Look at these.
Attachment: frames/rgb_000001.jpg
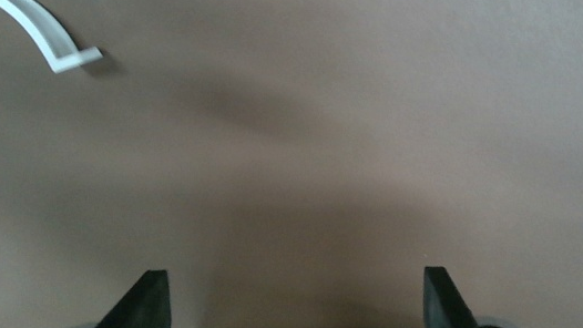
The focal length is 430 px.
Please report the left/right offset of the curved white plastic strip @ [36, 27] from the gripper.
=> That's 19.0 centimetres left.
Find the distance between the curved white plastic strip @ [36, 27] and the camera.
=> The curved white plastic strip @ [36, 27] sits about 29.3 centimetres away.
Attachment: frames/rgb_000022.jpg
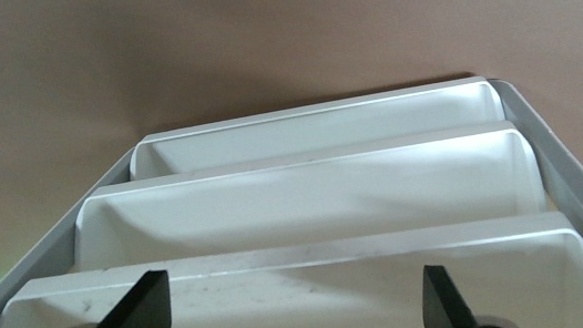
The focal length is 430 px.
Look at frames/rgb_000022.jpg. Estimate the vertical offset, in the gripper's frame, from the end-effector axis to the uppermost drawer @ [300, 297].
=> Target offset 1.5 centimetres down.
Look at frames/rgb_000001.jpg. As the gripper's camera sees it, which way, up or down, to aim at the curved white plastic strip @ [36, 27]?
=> Up, in its own frame.
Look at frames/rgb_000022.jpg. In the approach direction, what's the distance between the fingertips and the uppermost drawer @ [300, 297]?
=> The uppermost drawer @ [300, 297] is 1.2 centimetres ahead.
